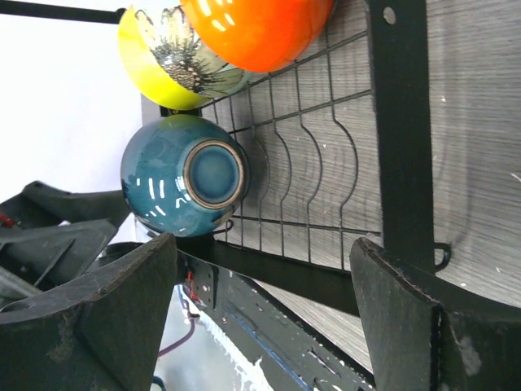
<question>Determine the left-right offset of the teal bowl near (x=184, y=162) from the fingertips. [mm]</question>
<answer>Close to 68 mm left.</answer>
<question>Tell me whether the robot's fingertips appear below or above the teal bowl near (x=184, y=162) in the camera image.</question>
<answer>The robot's fingertips appear below the teal bowl near (x=184, y=162) in the camera image.</answer>
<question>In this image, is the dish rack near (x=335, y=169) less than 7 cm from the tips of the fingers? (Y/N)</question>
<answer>N</answer>
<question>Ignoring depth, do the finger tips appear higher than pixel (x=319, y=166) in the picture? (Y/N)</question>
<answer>N.</answer>
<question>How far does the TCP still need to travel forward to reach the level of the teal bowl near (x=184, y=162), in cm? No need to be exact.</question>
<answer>Still 13 cm.</answer>
